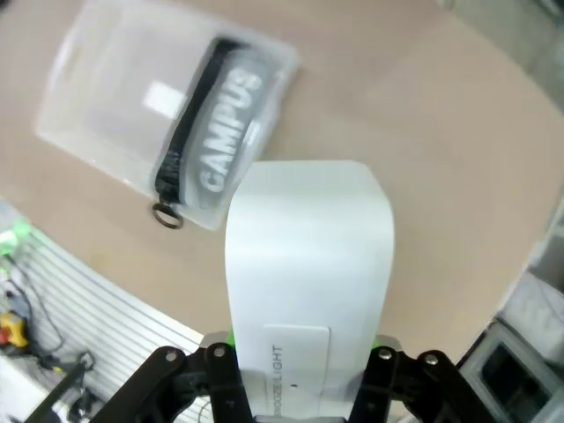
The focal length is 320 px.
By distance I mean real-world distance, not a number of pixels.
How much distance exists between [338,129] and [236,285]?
331 mm

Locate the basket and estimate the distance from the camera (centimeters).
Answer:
(97, 150), 38.9 centimeters

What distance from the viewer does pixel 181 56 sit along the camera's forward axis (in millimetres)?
368

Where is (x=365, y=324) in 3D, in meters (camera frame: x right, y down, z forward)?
(0.026, 0.033, 0.095)

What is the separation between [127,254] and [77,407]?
0.547 meters

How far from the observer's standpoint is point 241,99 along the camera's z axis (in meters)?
0.378

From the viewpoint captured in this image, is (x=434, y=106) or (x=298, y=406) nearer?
(x=298, y=406)

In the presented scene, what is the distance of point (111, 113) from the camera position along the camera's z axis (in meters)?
0.387

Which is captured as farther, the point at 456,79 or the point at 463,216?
the point at 463,216

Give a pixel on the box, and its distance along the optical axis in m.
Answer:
(308, 264), 0.088 m

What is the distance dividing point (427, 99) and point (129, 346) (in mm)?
751

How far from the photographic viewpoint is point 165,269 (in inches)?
17.01

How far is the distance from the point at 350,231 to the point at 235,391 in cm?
6.2

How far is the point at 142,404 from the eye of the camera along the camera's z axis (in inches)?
3.29

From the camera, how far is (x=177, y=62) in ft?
1.213

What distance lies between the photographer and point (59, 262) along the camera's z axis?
0.595m

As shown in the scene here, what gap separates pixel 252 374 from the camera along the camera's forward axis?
10.7cm

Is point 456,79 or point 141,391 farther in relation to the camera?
point 456,79

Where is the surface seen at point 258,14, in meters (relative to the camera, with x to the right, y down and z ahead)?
(-0.031, -0.266, 0.354)
